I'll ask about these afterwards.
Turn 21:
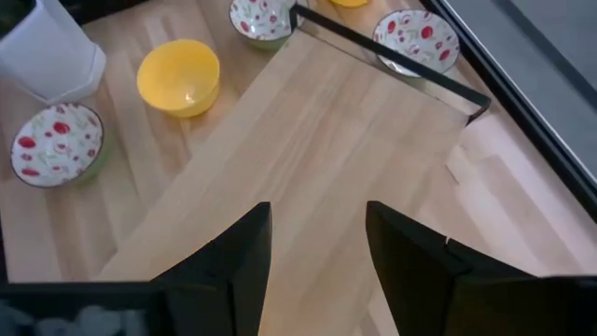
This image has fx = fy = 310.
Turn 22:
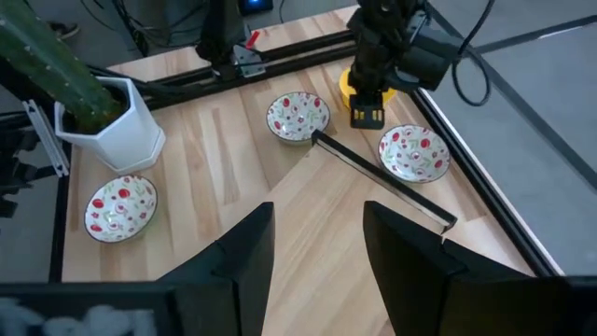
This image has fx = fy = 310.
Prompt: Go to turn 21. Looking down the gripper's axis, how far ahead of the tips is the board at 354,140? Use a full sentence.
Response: The remaining forward travel before the fingers are even with the board at 354,140 is 17.7 centimeters.

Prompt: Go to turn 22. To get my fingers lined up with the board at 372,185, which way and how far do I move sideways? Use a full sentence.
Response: Relative to the jaws, the side-to-side position of the board at 372,185 is 8.6 centimeters right.

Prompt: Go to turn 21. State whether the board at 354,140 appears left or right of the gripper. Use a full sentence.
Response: Compared with the jaws, the board at 354,140 is off to the right.

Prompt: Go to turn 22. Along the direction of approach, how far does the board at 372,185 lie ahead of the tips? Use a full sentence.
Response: The board at 372,185 lies ahead of the gripper tips, along the gripper axis, by 26.8 centimeters.

